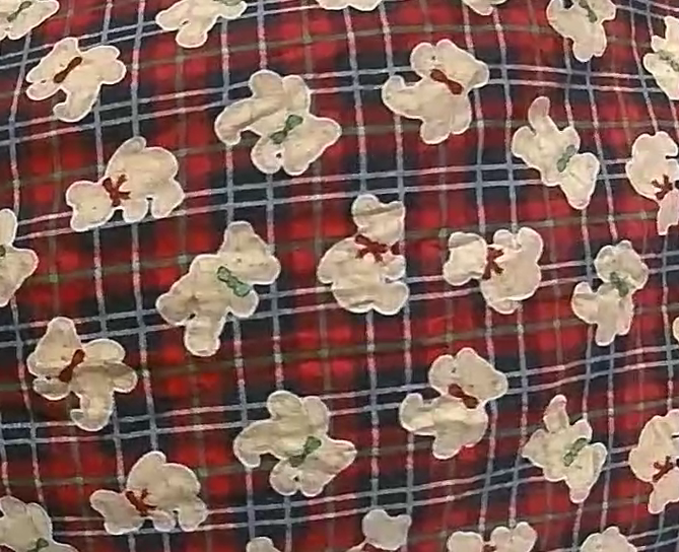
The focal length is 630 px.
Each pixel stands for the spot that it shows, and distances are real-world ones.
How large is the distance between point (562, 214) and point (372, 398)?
0.626 feet

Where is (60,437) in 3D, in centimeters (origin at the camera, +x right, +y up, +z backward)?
(-18.2, -10.2, -36.9)

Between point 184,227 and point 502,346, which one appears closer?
point 184,227

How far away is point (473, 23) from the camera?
418 millimetres

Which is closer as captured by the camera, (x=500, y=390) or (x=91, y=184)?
(x=91, y=184)

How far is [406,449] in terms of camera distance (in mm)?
402

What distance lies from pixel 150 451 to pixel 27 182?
0.199 metres

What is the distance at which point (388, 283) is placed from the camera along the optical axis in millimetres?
402

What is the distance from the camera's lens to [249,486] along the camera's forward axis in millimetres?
384

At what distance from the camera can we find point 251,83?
1.302ft

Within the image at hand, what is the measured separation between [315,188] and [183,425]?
6.86 inches

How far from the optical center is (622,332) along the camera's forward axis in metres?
0.434

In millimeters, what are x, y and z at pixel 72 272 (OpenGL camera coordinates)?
(-167, 7, -372)

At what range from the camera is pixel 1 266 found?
1.198ft

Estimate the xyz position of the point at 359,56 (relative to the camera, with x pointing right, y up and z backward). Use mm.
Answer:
(21, 149, -407)

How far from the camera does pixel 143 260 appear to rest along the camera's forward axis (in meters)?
0.379

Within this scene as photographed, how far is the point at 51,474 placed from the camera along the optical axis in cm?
36.6

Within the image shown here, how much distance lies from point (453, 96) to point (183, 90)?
176mm

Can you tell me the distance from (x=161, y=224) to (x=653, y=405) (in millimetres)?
377

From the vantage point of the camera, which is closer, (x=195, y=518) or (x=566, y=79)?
(x=195, y=518)

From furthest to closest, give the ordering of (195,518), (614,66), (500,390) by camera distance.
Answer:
(614,66) → (500,390) → (195,518)

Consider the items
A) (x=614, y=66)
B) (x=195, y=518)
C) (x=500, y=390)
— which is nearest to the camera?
(x=195, y=518)

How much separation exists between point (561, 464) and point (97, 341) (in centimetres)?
33.4
